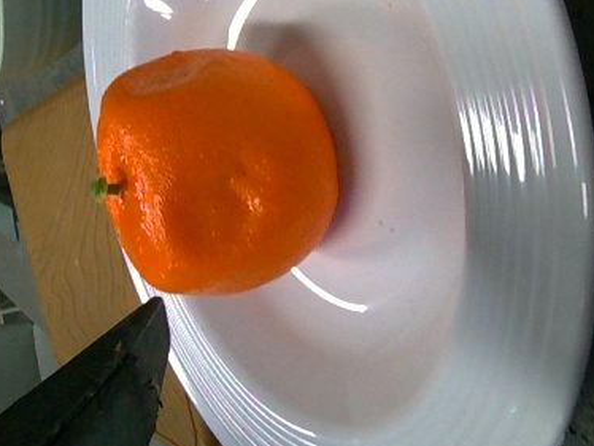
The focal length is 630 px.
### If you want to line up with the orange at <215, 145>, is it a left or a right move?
left

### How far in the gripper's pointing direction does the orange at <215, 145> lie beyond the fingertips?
0.06 meters

